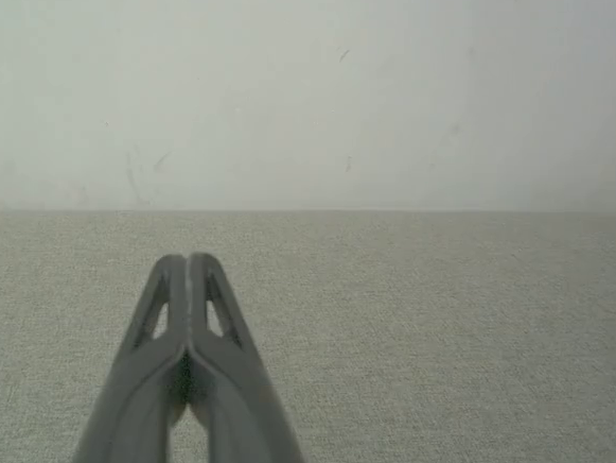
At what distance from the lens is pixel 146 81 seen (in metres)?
0.545

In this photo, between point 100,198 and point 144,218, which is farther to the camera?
point 100,198

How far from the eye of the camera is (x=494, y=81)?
0.641 m

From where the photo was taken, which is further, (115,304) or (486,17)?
(486,17)

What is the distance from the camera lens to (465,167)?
0.699 m

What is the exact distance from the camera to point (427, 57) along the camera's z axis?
23.86 inches

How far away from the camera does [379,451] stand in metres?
0.264

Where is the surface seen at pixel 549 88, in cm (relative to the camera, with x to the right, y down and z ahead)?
(27.8, -16.8, 66.3)

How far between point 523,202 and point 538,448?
0.518 m

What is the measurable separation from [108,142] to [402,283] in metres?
0.372

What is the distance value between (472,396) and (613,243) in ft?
0.830

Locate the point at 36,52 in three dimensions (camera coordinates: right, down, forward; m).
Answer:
(-0.284, -0.188, 0.500)

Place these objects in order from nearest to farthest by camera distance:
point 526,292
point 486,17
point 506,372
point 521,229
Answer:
point 506,372 → point 526,292 → point 521,229 → point 486,17

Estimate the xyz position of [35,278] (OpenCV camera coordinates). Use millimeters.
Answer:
(-195, 35, 352)

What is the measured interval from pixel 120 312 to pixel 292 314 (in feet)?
0.362

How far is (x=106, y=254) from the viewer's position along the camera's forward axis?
39.2 cm

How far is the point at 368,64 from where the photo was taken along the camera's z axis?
1.947ft

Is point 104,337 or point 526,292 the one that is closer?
point 104,337

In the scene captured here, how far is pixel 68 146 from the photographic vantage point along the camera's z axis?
1.855 ft

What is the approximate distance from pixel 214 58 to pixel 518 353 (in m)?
0.398

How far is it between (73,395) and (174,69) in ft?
1.267

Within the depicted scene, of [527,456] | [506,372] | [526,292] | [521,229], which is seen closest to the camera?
[527,456]

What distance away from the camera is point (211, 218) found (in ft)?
1.519
